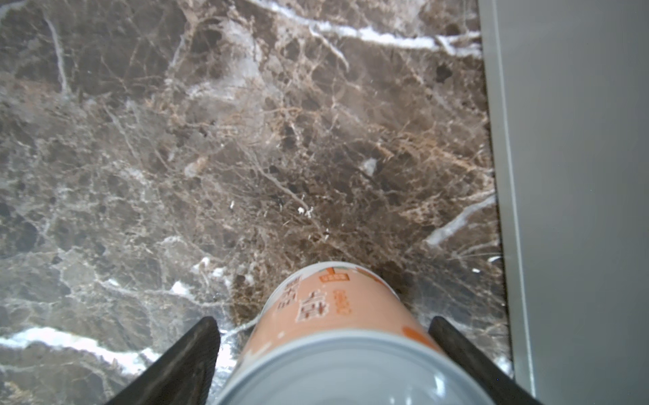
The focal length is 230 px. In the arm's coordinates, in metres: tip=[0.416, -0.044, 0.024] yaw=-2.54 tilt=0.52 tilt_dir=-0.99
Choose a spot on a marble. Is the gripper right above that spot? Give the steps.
Marble: at (233, 142)
Where the gripper would land: (319, 318)
Error right in the image ~ -0.041 m
Error up in the image ~ 0.079 m
Image right, in the arm's axes = (cos(yaw), sin(yaw)) = (cos(-2.54), sin(-2.54)) = (-0.824, -0.566)
Image up, in the arm's axes = (-sin(yaw), cos(yaw)) = (0.566, -0.824)
Move = error right * image right + error up * image up = -0.041 * (-0.824, -0.566) + 0.079 * (0.566, -0.824) = (0.078, -0.042) m
New position = tip + move = (0.416, -0.044) + (0.078, -0.042) = (0.494, -0.086) m
Length of the move = sqrt(0.078**2 + (-0.042)**2) = 0.089 m
Lined up (within 0.02 m)? 0.089 >= 0.02, so no
